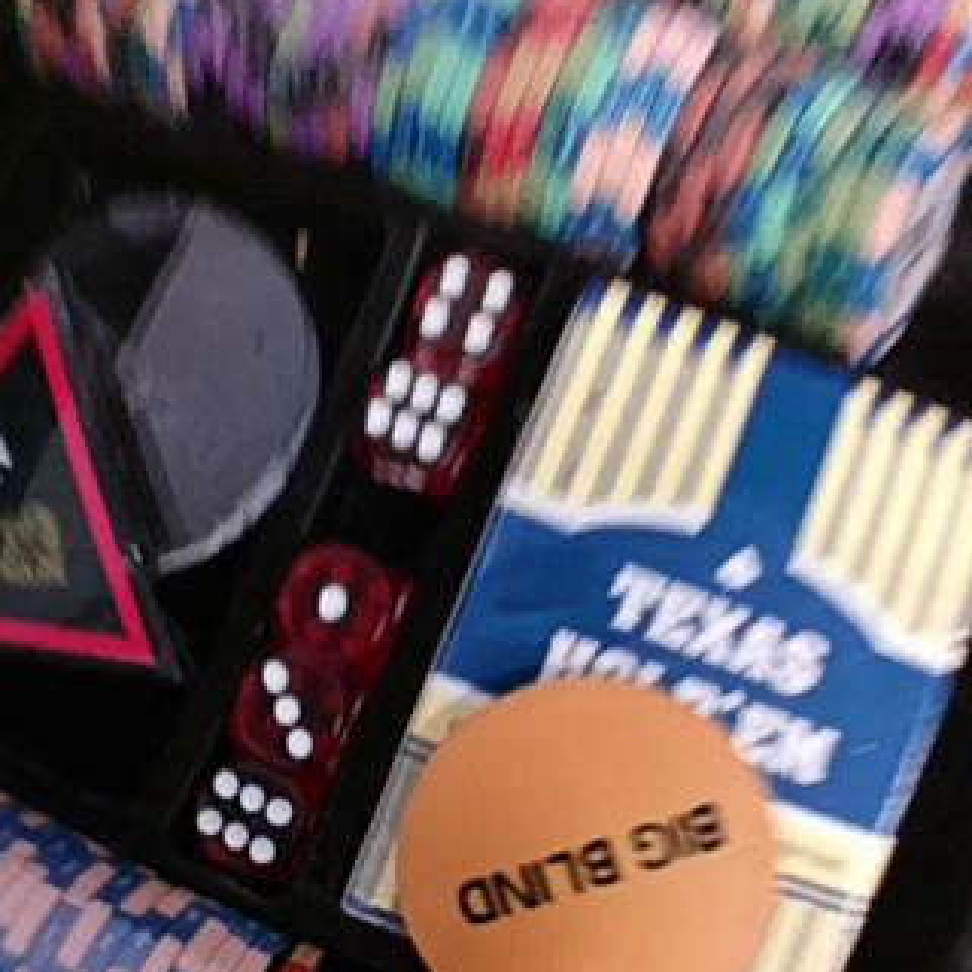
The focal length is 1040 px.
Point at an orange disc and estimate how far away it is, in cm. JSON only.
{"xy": [587, 873], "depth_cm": 12.5}
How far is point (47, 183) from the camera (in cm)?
15.4
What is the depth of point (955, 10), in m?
0.132
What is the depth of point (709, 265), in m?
0.138
